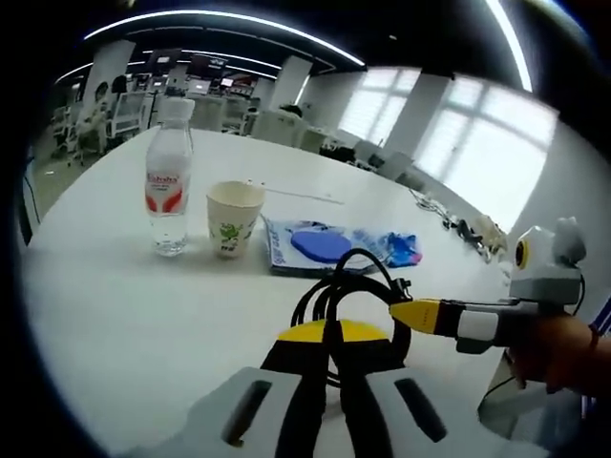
Looking at this photo, is the surface at (x=348, y=89) farther from the camera than the surface at (x=478, y=113)? True or false? -> True
From the camera's point of view, is the surface at (x=453, y=204) or the small crumpled blue wrapper at pixel (x=399, y=245) farther away? Reply in plain English. -> The surface at (x=453, y=204) is more distant.
What's the range from the camera to the red label at pixel (x=170, y=191)? Reply in plain English. -> Approximately 0.5 ft.
Would you say the surface at (x=468, y=103) is behind the surface at (x=427, y=342), depth-wise, from the camera's view? True or false? -> True
What is the direct line distance between the small crumpled blue wrapper at pixel (x=399, y=245) and the surface at (x=468, y=103)? Reply in plain English. -> About 9.3 ft, straight-line.
Depth of the surface at (x=352, y=139) from the viewer? Reply in plain English. -> About 12.5 ft from the camera.
Estimate the real-world distance between the red label at pixel (x=170, y=191) and the surface at (x=453, y=204). Reply in plain English. -> Somewhere around 8.6 ft.
